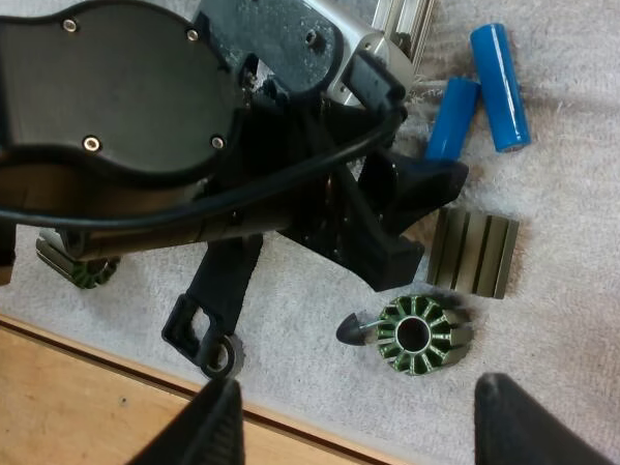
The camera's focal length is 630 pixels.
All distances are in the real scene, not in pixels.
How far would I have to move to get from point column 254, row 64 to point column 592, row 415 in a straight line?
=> Going straight from point column 254, row 64 to point column 592, row 415 covers 23.0 cm.
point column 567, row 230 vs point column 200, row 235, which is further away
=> Seen from the camera, of point column 567, row 230 and point column 200, row 235 the further one is point column 567, row 230.
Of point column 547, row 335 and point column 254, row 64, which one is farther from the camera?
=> Looking at point column 254, row 64 and point column 547, row 335, the one further back is point column 547, row 335.
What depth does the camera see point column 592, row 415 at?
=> Point column 592, row 415 sits 30.4 cm from the camera.
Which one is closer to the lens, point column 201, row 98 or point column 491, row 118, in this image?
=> Weighing point column 201, row 98 against point column 491, row 118 for camera distance, the nearer is point column 201, row 98.
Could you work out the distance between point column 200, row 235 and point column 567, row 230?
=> The Euclidean distance from point column 200, row 235 to point column 567, row 230 measures 19.0 cm.
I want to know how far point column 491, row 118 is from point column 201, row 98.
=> The distance from point column 491, row 118 to point column 201, row 98 is 18.6 cm.
